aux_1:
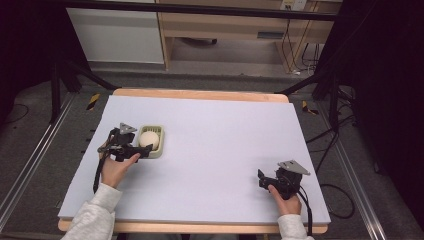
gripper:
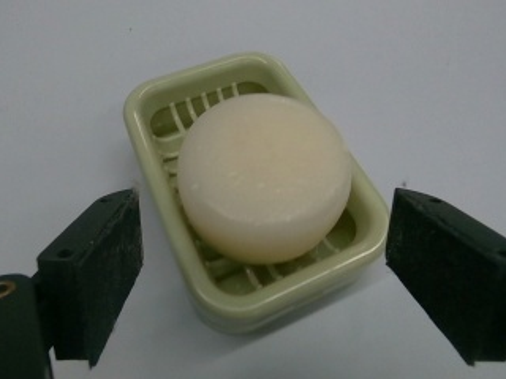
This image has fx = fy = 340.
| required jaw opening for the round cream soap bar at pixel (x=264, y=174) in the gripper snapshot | 6.7 cm |
